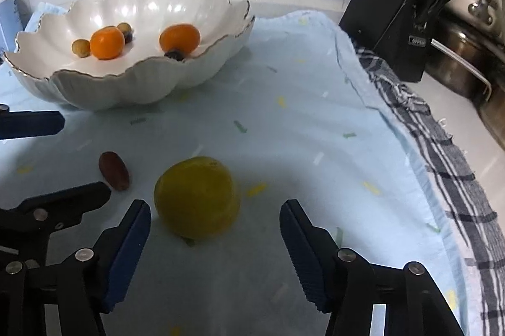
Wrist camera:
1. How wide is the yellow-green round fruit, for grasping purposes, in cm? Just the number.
4.6
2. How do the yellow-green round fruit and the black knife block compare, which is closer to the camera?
yellow-green round fruit
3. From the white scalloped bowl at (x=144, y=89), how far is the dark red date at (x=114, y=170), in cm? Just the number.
6.5
